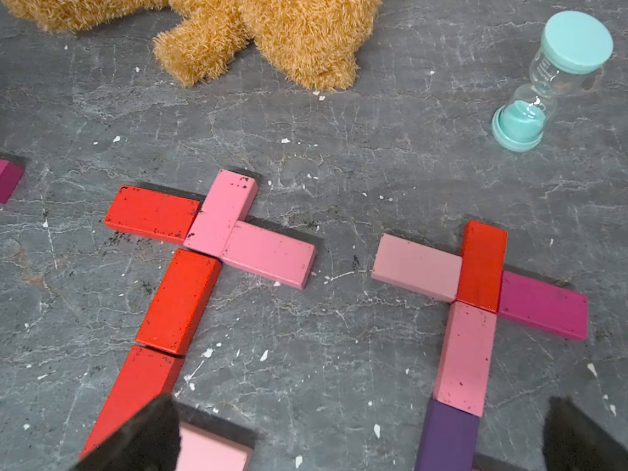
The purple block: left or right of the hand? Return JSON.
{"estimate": "right"}

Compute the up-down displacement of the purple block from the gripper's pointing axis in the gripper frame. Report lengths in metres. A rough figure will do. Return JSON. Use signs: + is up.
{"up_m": -0.14}

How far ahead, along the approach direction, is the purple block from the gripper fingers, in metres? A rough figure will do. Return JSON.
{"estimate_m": 0.07}

